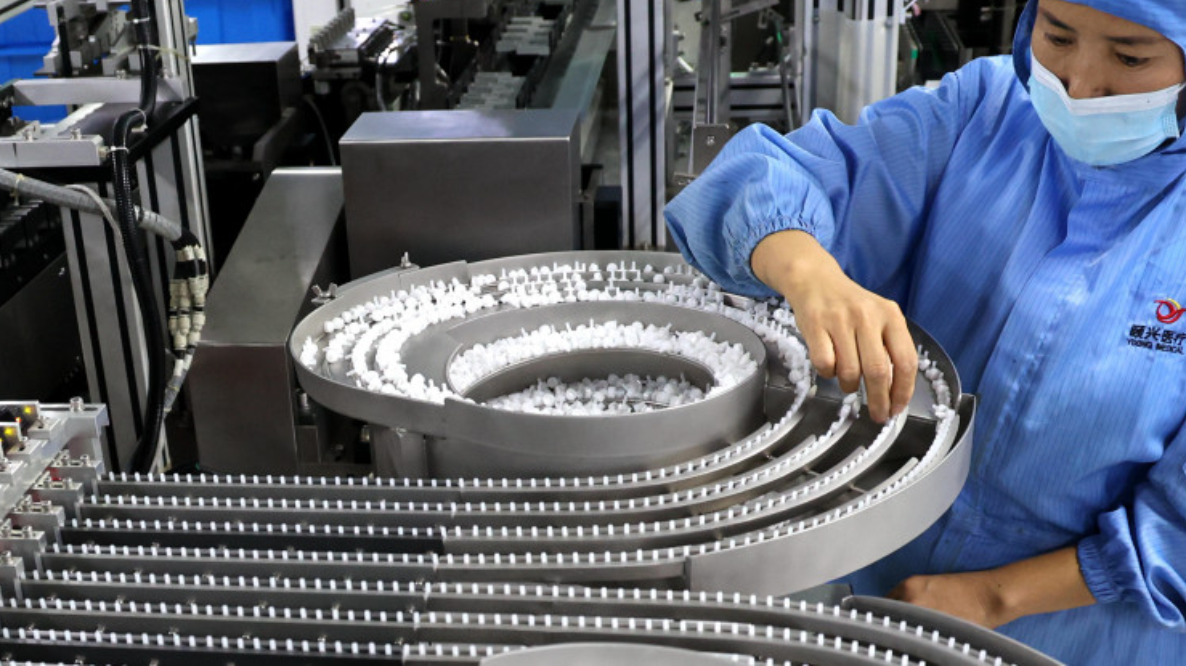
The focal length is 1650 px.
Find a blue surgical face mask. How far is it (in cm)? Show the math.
Location: (1103, 121)
Endpoints: (1034, 106), (1180, 135)
Size in pixels = sqrt((1180 - 1034)**2 + (135 - 106)**2) = 149 px
Actual size ~ 12.9 cm
Depth = focal length * actual size / size in pixels = 1650 * 12.9 / 149 = 142.9 cm
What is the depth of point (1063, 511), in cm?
157.0
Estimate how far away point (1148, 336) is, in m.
1.48
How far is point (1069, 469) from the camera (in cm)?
154.1
